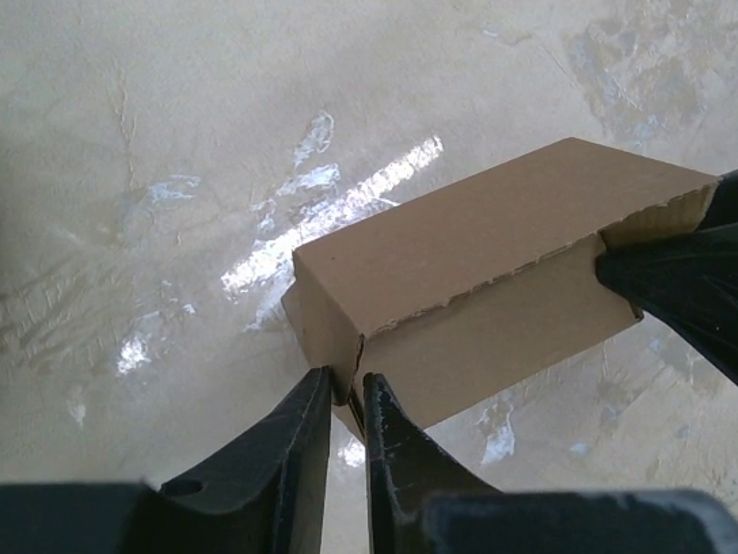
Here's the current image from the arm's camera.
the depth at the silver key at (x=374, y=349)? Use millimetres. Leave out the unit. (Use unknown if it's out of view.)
unknown
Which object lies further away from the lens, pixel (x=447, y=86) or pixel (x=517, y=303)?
pixel (x=447, y=86)
